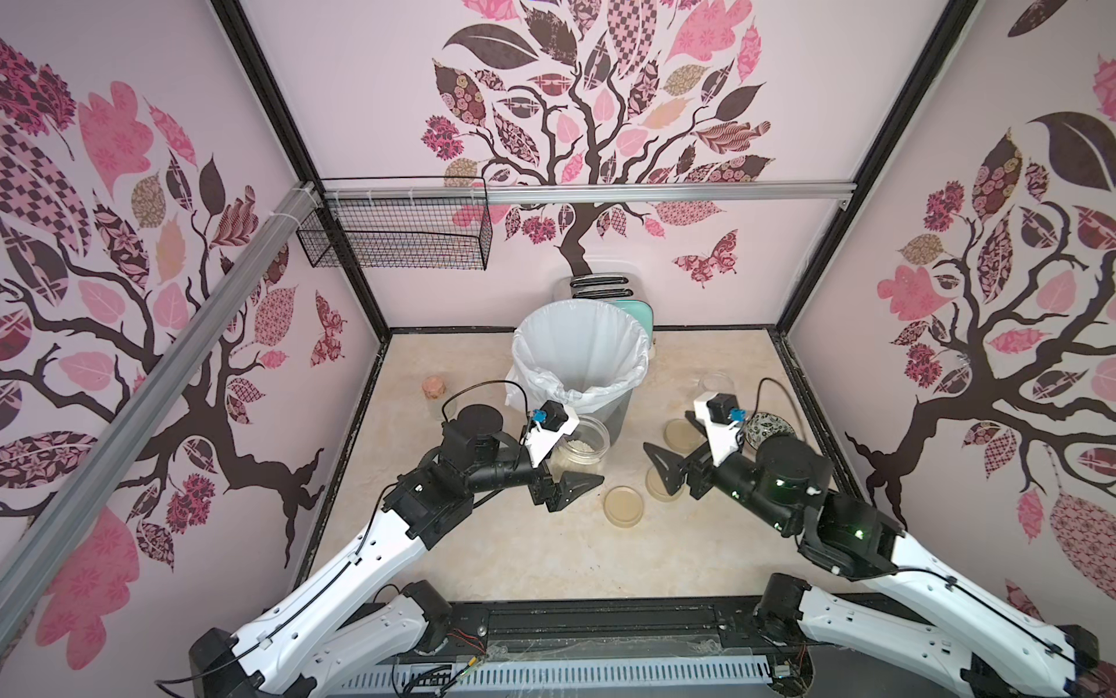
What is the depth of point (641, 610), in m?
0.79
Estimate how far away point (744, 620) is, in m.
0.76
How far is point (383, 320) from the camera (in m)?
1.22
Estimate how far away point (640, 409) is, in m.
1.07
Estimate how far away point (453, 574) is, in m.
0.82
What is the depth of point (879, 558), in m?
0.45
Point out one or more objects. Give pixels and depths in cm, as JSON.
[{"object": "mint green toaster", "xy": [626, 291], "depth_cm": 107.5}, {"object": "small bottle with cork", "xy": [433, 386], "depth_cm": 96.7}]
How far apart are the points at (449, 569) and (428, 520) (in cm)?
41.2
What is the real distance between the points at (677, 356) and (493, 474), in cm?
75.9
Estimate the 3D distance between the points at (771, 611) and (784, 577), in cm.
5.6
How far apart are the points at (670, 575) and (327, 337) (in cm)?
92.0
